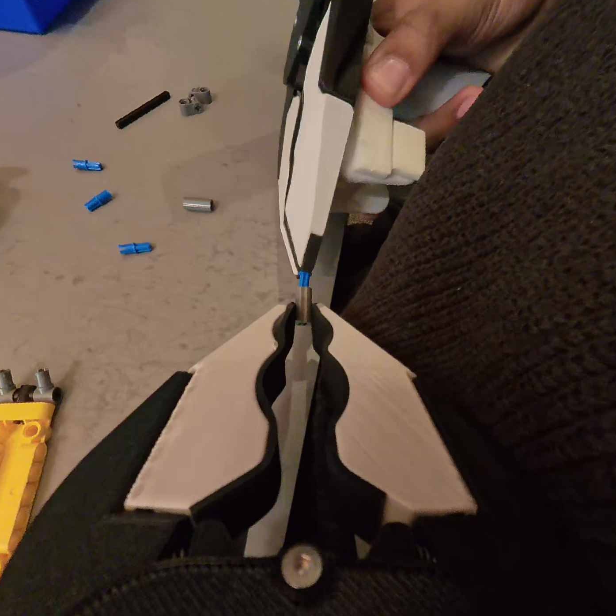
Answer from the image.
Compare the grey table near (66, 307) with pixel (53, 63): which one is closer to the camera? -> grey table near (66, 307)
How far do you reckon the grey table near (66, 307) is from the black axle near (142, 110) in centimeters? Number only. -> 15.6
what depth is the black axle near (142, 110) at
Answer in centimeters. Number only. -> 25.9
Is pixel (70, 309) more remote from the camera than pixel (85, 168)? Return a boolean. -> False
